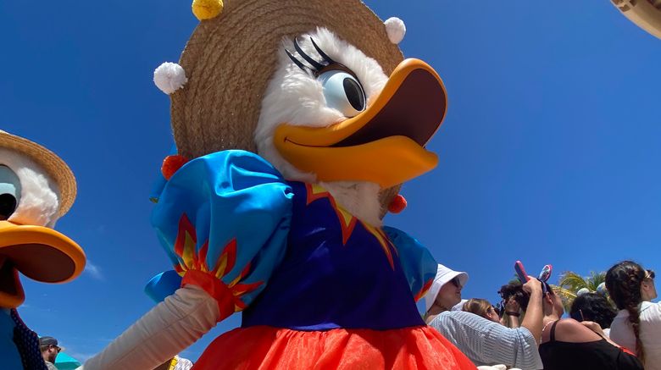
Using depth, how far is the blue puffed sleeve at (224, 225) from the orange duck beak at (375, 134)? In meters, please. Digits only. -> 0.373
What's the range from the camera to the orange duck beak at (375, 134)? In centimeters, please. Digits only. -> 134.3
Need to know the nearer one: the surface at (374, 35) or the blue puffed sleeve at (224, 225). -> blue puffed sleeve at (224, 225)
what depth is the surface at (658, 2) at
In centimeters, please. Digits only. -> 132.3
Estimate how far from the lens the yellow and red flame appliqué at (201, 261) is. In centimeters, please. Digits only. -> 120.0
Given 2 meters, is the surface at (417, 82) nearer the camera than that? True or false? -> True.
